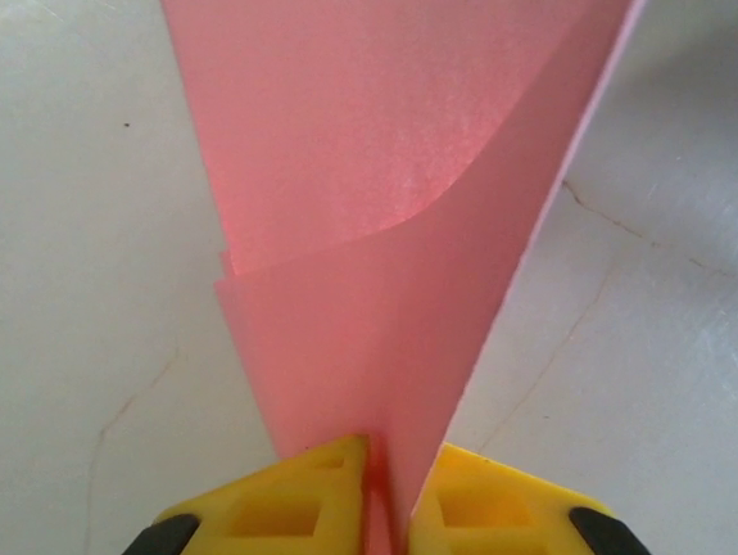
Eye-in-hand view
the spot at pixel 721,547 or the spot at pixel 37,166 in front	the spot at pixel 37,166
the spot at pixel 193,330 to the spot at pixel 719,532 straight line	0.144 meters
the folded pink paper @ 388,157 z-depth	0.098 meters
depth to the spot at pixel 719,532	0.133 meters
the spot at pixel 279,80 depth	0.093 meters
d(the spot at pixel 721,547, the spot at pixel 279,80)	0.161 meters
